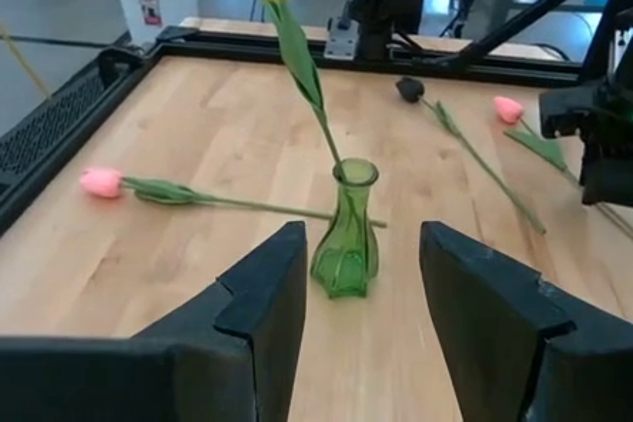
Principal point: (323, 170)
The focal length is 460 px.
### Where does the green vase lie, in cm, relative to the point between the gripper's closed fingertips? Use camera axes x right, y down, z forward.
(1.0, 6.0, 30.5)

